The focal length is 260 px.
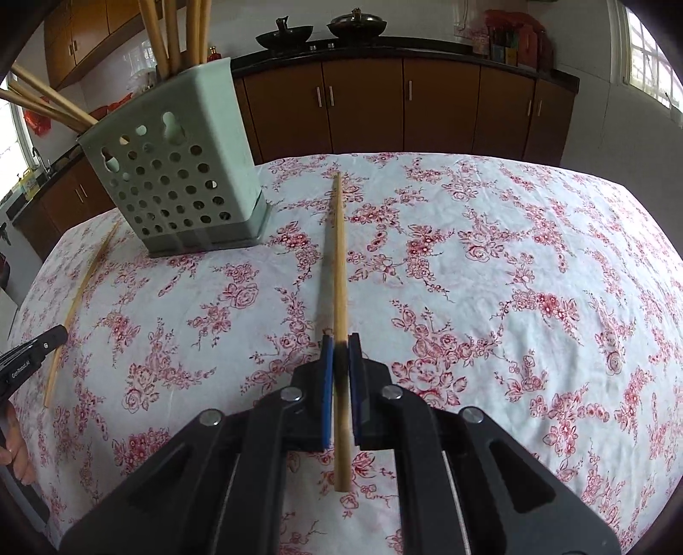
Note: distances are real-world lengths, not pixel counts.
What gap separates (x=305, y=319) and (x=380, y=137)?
4.269 ft

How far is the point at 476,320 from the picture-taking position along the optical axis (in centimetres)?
13.9

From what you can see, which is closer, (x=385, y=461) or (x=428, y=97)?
(x=385, y=461)

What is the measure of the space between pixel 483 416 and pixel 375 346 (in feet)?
0.256

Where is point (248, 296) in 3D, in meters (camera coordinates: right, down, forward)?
(-0.061, 0.012, 0.166)

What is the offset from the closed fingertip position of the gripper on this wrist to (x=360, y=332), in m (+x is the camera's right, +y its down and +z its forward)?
(0.010, -0.007, 0.014)

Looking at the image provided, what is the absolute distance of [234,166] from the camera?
15.7cm

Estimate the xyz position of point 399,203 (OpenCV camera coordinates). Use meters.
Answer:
(0.052, -0.066, 0.220)

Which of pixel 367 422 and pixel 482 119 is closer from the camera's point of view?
pixel 367 422

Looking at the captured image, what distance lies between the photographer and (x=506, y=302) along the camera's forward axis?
0.144 metres

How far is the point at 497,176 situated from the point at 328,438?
1.012 feet

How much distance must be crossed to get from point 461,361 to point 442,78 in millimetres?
1353

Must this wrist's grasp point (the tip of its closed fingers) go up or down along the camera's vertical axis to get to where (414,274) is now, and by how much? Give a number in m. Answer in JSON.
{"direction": "up", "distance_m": 0.040}

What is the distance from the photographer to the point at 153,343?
145 mm

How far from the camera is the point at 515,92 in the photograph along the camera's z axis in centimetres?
89.6

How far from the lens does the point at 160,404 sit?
117mm

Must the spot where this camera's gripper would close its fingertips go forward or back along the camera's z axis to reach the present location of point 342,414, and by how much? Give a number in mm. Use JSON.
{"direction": "back", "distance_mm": 22}

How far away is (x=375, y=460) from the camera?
98mm

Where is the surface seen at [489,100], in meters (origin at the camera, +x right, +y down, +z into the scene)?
(0.776, -0.932, 0.966)

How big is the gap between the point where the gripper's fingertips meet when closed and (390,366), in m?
0.026

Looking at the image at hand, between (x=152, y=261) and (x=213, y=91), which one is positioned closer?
(x=213, y=91)

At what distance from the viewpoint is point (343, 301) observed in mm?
145

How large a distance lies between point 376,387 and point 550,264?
0.180m

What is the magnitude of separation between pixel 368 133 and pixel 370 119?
0.270 ft

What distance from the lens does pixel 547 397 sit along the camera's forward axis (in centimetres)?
10.0

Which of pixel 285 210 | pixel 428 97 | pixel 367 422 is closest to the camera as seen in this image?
pixel 367 422

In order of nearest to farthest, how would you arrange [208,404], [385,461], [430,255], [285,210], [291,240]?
[385,461] < [208,404] < [430,255] < [291,240] < [285,210]
